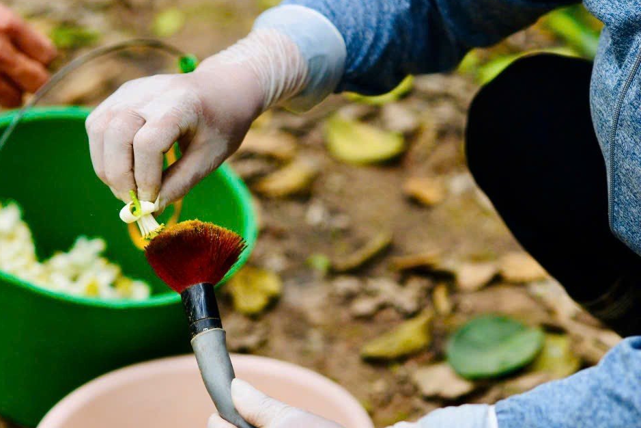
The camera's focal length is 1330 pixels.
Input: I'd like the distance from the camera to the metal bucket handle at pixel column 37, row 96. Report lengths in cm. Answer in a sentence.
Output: From where the picture was taken, the metal bucket handle at pixel column 37, row 96 is about 109.0 cm away.
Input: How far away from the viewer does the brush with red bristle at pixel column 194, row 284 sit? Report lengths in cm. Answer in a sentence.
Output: The image puts the brush with red bristle at pixel column 194, row 284 at a depth of 90.9 cm.
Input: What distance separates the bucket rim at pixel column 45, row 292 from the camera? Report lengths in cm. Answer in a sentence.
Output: Along the camera's viewing axis, the bucket rim at pixel column 45, row 292 is 102.1 cm out.
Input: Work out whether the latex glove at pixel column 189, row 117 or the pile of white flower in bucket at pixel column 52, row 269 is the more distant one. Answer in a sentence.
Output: Comparing the latex glove at pixel column 189, row 117 with the pile of white flower in bucket at pixel column 52, row 269, the object at greater depth is the pile of white flower in bucket.
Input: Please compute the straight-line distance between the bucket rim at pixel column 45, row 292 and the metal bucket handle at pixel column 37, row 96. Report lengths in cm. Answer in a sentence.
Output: A straight line from the bucket rim at pixel column 45, row 292 to the metal bucket handle at pixel column 37, row 96 would be 17.2 cm long.
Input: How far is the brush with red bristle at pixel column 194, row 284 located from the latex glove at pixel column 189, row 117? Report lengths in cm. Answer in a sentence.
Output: The brush with red bristle at pixel column 194, row 284 and the latex glove at pixel column 189, row 117 are 12.1 cm apart.
